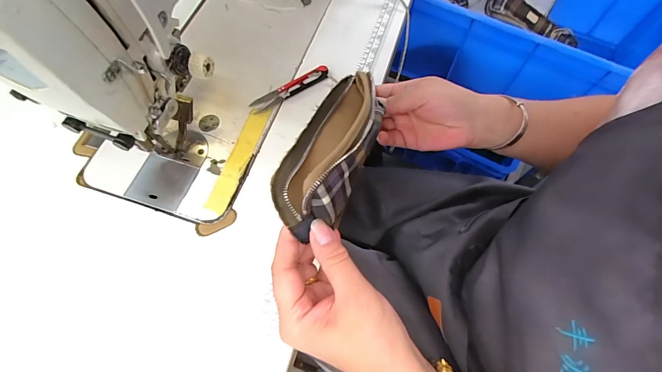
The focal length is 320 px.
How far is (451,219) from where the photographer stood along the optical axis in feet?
1.488

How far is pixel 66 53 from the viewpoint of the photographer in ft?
0.621

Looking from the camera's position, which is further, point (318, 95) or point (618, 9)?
point (618, 9)

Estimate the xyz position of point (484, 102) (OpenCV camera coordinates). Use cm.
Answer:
(15.3, -8.3, 31.8)

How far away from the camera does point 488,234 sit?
386 millimetres

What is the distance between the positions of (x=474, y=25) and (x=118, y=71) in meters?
0.544

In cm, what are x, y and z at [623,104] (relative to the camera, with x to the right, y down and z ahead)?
(22.9, -6.4, 24.9)

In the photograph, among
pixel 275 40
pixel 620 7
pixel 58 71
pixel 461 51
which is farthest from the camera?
pixel 620 7

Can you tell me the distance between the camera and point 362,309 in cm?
20.2

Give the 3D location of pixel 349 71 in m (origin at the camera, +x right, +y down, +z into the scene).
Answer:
(0.024, -0.148, 0.410)

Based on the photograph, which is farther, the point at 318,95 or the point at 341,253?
the point at 318,95

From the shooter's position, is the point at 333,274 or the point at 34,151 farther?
the point at 34,151

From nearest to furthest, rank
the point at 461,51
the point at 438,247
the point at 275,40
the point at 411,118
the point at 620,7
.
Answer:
1. the point at 411,118
2. the point at 438,247
3. the point at 275,40
4. the point at 461,51
5. the point at 620,7

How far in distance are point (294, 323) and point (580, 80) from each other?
0.600 m

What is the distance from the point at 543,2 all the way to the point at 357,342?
0.835 metres

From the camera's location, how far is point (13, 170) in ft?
1.192

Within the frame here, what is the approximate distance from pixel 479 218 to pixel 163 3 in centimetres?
40.2

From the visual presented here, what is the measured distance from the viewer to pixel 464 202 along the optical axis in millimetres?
472

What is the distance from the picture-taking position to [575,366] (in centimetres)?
19.6

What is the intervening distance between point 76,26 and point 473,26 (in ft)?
1.845

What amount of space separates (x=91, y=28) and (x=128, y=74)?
0.118 feet

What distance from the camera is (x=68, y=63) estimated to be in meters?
0.192

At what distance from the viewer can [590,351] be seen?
0.634 ft
